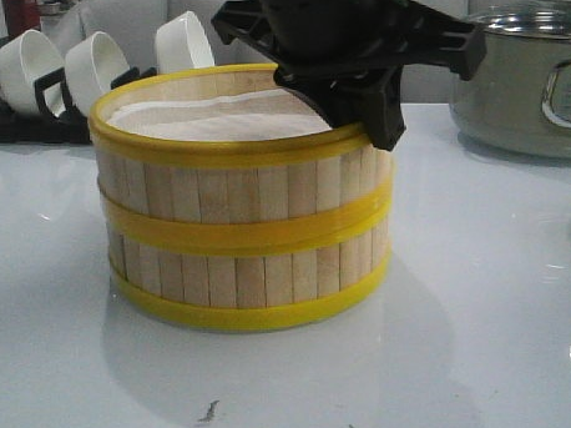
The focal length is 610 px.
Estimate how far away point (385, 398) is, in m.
0.347
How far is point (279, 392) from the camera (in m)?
0.353
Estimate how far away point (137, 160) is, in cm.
36.6
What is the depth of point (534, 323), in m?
0.414
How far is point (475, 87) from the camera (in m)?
0.703
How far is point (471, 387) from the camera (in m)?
0.356
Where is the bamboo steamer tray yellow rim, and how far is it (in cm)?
(235, 155), 35.1 cm
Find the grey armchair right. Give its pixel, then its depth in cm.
(422, 84), 108.2 cm
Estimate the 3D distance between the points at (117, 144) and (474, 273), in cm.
28.2
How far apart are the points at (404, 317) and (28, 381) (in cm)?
24.2
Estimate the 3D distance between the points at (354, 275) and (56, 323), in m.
0.205
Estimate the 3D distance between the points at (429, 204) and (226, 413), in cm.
33.9
